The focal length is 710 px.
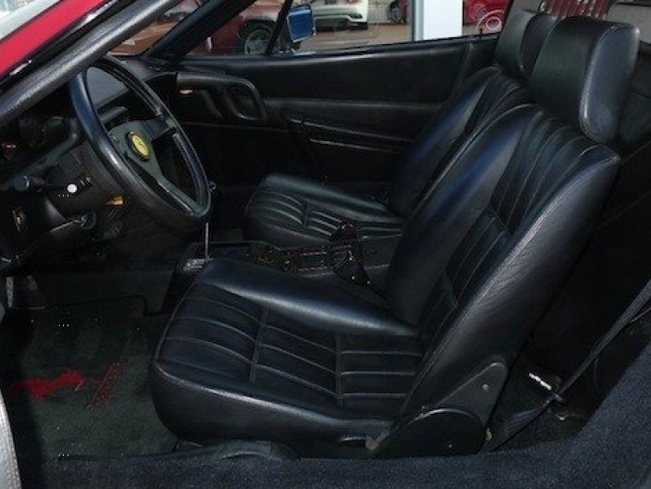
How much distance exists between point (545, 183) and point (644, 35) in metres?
1.05

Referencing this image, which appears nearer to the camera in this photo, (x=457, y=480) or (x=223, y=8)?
(x=457, y=480)

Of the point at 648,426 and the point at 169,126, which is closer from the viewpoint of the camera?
the point at 648,426

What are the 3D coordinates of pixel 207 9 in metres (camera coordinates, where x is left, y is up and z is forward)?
(0.49, 0.97, 2.90)

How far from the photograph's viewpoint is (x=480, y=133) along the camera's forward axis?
1916 millimetres

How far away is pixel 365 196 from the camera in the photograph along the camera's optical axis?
300 cm

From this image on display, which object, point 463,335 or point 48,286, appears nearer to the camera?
point 463,335

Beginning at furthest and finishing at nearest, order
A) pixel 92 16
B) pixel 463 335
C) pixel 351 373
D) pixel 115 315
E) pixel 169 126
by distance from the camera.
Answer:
pixel 115 315
pixel 169 126
pixel 351 373
pixel 463 335
pixel 92 16

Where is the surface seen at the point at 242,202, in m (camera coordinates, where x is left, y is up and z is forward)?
(0.38, 0.19, 3.24)

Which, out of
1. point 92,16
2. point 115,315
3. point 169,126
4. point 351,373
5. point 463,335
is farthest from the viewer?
point 115,315

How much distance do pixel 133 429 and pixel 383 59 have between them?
197cm

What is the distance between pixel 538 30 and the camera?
1.88m

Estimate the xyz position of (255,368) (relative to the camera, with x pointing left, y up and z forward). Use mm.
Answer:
(155, -274, 1583)

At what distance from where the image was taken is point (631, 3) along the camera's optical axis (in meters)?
2.25

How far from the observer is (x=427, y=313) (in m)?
1.75

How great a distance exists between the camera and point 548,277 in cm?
133

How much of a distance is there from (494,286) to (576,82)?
0.46m

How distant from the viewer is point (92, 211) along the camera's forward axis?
175 cm

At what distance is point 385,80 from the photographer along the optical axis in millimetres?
3246

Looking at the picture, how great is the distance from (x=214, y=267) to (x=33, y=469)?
2.62 ft

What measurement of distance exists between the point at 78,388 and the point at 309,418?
3.77ft

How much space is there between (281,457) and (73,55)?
807 millimetres

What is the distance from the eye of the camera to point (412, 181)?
2.56m
